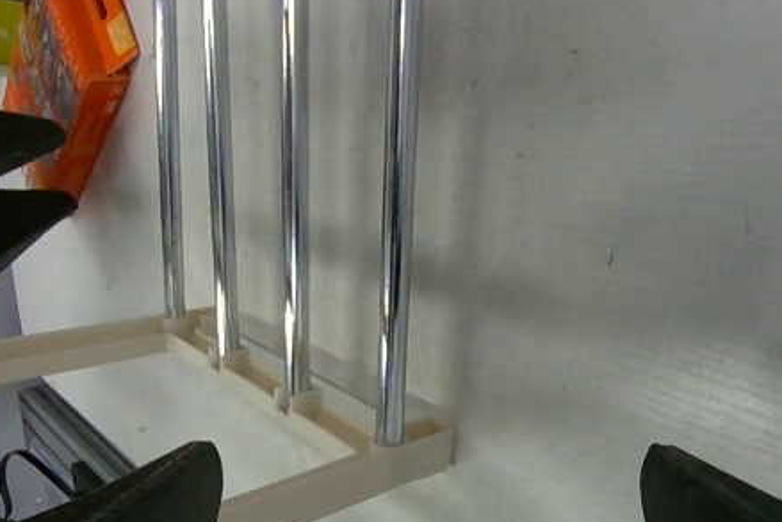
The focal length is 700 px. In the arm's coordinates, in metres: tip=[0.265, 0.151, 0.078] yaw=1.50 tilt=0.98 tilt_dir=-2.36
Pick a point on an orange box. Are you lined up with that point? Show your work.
Orange box: at (75, 48)
Spot straight below the gripper: (617, 376)
Gap right in the picture ≈ -0.349 m
Gap up in the picture ≈ 0.116 m
Picture right, in the arm's axes = (cos(yaw), sin(yaw)) = (cos(1.50), sin(1.50)) = (0.071, 0.997)
Picture up, in the arm's axes = (-sin(yaw), cos(yaw)) = (-0.997, 0.071)
Move = gap right * picture right + gap up * picture up = -0.349 * (0.071, 0.997) + 0.116 * (-0.997, 0.071) = (-0.140, -0.340) m
New position = tip + move = (0.265, 0.151) + (-0.140, -0.340) = (0.125, -0.189) m
Length of the move = sqrt((-0.140)^2 + (-0.340)^2) = 0.368 m
Lined up (within 0.02 m)? 0.368 >= 0.02, so no
